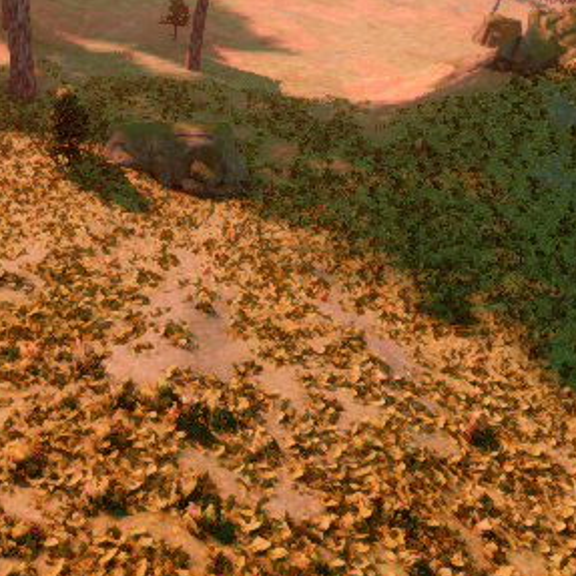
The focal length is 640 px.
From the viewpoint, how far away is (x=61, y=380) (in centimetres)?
1309

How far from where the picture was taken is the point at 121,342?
15.2 meters

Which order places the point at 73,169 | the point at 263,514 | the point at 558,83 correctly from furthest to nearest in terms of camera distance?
the point at 558,83 → the point at 73,169 → the point at 263,514

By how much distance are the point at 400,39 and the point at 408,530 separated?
4722 centimetres

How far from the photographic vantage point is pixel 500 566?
12.3 meters

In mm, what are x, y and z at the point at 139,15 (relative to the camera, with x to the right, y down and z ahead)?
(-11573, -21153, 47036)

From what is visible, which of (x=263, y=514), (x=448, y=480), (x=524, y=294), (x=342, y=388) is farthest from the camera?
(x=524, y=294)

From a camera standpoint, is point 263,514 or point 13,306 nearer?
point 263,514

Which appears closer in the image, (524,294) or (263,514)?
(263,514)

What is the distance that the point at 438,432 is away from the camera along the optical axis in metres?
15.9

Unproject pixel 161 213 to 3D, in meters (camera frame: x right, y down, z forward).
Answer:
(-4.94, -2.89, 24.06)

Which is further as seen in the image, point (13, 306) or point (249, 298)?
point (249, 298)

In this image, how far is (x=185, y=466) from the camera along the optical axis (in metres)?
11.5

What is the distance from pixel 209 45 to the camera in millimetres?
44745

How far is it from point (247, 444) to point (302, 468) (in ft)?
3.67

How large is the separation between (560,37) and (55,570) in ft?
110

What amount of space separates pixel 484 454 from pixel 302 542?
655 cm

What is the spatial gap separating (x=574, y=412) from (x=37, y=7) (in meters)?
44.2

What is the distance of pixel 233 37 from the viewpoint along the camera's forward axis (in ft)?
155

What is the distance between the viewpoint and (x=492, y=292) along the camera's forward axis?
74.9 feet

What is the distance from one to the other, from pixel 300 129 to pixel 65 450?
24.4m

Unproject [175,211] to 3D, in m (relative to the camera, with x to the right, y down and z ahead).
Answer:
(-4.47, -3.02, 24.49)

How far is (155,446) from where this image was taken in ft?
38.2
